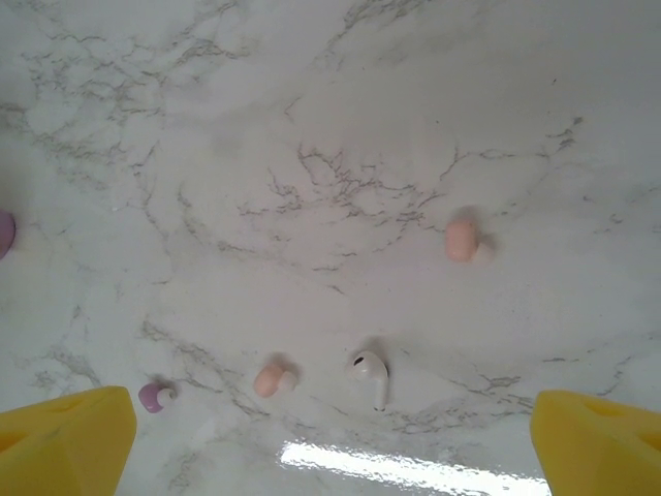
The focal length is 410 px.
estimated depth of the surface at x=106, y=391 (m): 0.09
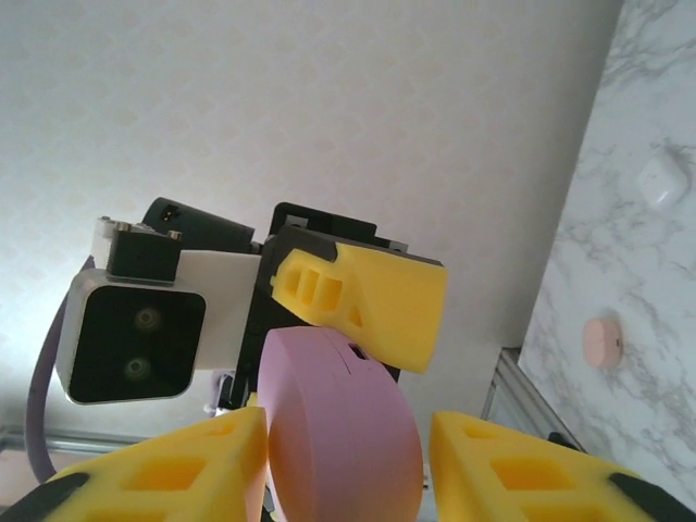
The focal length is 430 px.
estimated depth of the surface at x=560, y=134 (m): 0.69
